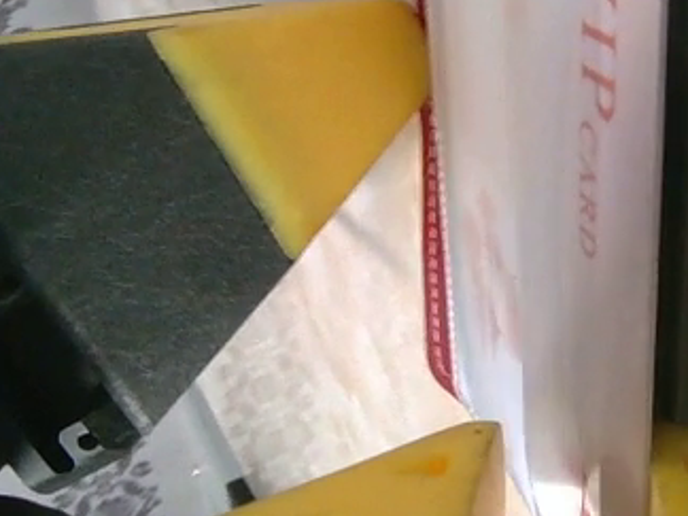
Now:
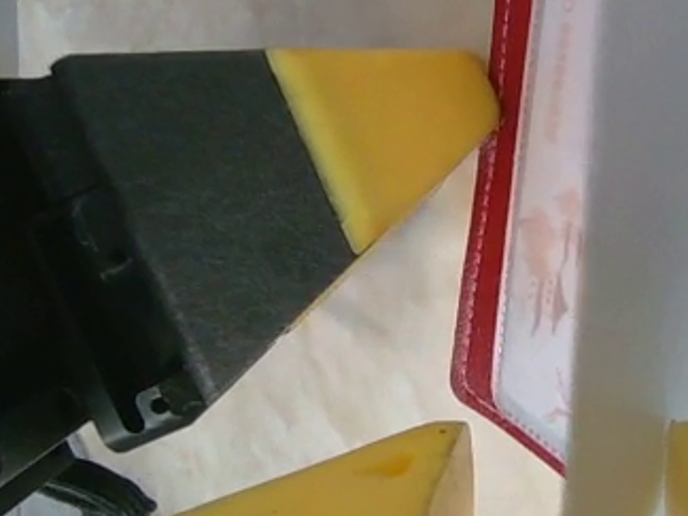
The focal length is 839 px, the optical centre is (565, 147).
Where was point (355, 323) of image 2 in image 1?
[327, 282]
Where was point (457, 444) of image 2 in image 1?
on the gripper
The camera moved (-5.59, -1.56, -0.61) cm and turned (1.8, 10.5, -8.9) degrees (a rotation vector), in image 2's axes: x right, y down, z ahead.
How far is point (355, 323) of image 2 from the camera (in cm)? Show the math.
Same point in image 1: (327, 282)
Lens distortion: small
Corrected for the turn = (327, 282) rotated by (-1.8, -10.5, 8.9) degrees = (126, 266)
Shift in x = 126 - 355 = -229 px
Pixels from centre = 126 - 565 = -439 px
Depth = (focal length * move right - pixels from centre * move ahead) / shift = (839 * (-5.59) - (-439) * (-0.61)) / (-229) = (-4690.01 - 267.79) / (-229) = -4957.8 / (-229) = 21.6 cm
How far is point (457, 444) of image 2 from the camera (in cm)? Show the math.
Same point in image 1: it moves with the camera, so can't triangulate
Depth: about 8.5 cm
